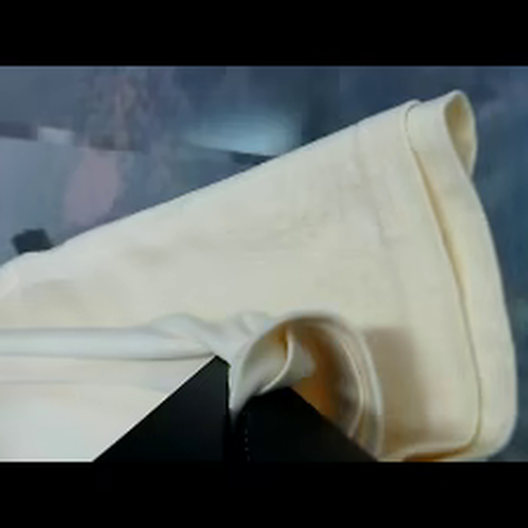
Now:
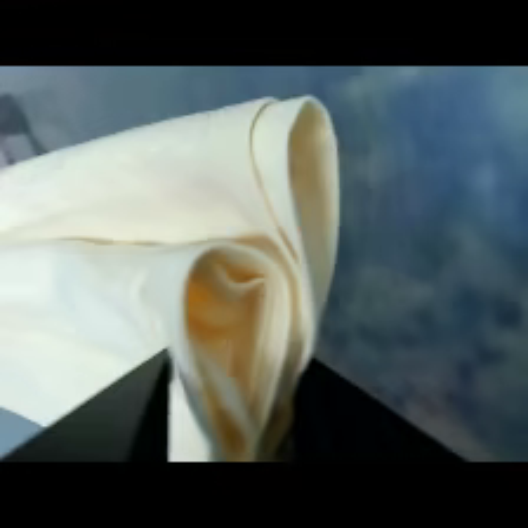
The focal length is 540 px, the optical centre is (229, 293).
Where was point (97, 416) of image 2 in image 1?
on the gripper
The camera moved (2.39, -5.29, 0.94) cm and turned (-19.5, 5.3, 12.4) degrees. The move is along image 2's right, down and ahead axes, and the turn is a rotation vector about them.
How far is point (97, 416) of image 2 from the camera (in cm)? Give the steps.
In image 1: it moves with the camera, so can't triangulate
Depth ≈ 14.6 cm
